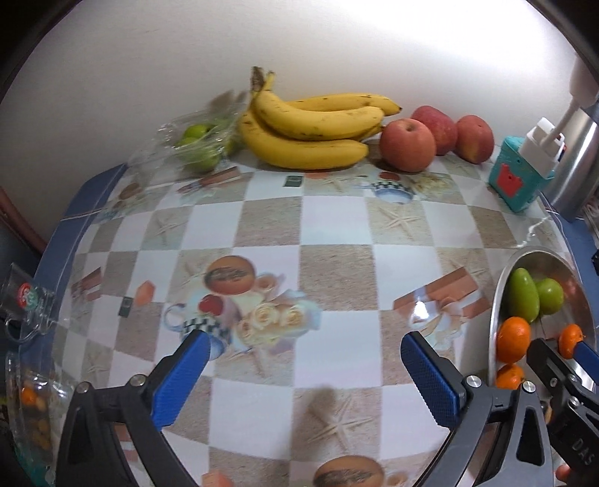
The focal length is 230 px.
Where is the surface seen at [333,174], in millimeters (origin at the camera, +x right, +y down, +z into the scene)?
(35, -107, 261)

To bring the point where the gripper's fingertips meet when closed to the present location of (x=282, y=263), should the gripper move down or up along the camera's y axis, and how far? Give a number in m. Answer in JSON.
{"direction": "up", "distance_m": 0.035}

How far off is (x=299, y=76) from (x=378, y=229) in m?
0.280

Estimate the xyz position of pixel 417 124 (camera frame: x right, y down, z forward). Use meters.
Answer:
(0.139, -0.169, 0.218)

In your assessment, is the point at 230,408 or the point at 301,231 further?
the point at 301,231

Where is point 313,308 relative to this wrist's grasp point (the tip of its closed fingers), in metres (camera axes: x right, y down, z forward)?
(0.008, 0.001, 0.055)

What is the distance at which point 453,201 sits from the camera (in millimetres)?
228

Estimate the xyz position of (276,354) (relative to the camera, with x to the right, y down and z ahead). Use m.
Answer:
(-0.021, 0.071, 0.170)

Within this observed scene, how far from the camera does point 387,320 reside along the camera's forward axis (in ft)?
0.570

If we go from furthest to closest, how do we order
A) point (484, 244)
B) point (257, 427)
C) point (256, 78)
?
point (256, 78) → point (484, 244) → point (257, 427)

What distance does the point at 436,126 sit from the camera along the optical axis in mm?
240

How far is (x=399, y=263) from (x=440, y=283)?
0.146ft

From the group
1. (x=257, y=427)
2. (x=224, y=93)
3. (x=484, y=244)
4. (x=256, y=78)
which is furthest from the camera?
(x=224, y=93)

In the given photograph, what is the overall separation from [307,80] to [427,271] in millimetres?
329

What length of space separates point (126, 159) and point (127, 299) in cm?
40.1

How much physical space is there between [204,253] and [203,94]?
0.305 meters

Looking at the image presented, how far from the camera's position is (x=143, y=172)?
0.286 m

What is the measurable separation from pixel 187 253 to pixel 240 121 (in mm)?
184

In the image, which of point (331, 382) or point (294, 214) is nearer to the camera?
point (331, 382)

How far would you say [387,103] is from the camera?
24.3 centimetres

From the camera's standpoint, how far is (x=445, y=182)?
24.5 centimetres

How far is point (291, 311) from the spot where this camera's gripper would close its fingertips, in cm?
5.6

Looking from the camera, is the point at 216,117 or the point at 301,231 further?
the point at 216,117

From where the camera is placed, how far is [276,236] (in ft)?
0.724

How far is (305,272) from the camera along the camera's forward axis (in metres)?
0.201

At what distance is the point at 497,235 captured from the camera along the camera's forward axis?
0.660 feet

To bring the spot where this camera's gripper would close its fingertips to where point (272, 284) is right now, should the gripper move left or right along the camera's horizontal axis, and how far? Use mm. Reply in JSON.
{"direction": "left", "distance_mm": 27}
